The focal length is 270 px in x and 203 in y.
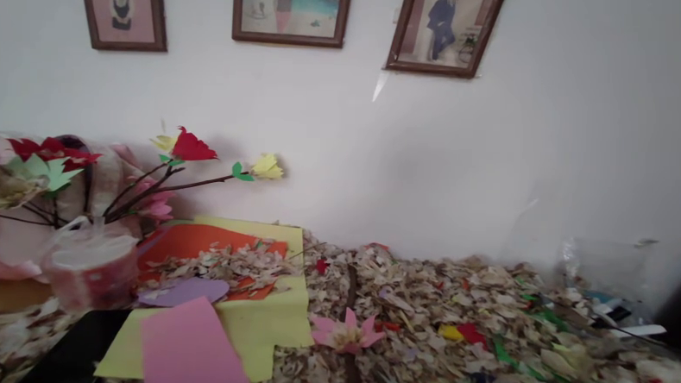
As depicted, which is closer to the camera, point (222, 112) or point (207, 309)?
point (207, 309)

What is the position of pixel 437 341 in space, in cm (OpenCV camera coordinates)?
(14.5, 30.1, 43.8)

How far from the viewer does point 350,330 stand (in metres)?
0.40

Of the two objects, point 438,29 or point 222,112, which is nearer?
point 438,29

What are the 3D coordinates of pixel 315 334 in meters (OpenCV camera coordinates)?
(-0.038, 0.267, 0.391)

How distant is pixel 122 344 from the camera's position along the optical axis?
319 mm

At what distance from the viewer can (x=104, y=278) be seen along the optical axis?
358mm

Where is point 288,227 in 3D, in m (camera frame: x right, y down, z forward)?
(-0.123, 0.110, 0.626)

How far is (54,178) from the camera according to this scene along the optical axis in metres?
0.32

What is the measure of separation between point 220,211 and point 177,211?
98mm

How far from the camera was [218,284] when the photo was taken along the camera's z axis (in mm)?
445

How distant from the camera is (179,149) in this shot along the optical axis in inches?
17.13

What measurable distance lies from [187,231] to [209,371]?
364 millimetres

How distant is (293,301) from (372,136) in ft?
1.35

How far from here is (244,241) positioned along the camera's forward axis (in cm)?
58.1

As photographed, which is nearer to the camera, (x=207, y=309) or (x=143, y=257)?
(x=207, y=309)

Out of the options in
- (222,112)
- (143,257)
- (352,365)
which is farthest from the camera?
(222,112)

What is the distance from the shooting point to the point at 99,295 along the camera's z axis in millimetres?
359

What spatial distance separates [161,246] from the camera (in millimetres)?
538

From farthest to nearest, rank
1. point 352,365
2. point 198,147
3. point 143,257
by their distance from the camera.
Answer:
point 143,257
point 198,147
point 352,365

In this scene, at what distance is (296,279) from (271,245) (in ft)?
0.38

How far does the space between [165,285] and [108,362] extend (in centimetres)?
15.5

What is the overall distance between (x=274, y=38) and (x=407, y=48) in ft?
0.77
